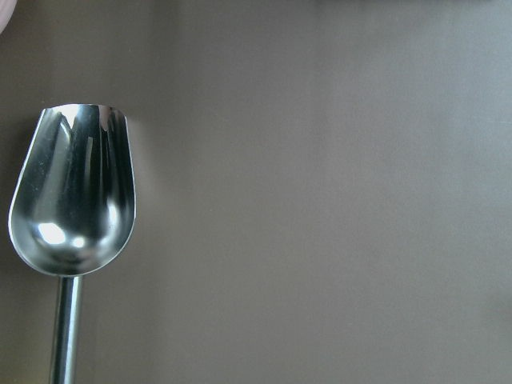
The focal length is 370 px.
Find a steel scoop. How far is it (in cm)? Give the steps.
Location: (72, 214)
Endpoints: (9, 224), (116, 255)
Size in pixels = √((116 - 9)² + (255 - 224)²) = 111 px
Physical size ≈ 8.5 cm
Depth = focal length · physical size / size in pixels = 370 · 8.5 / 111 = 28.3 cm
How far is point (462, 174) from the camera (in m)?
0.36
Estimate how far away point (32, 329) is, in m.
0.33
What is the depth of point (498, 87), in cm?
35.9
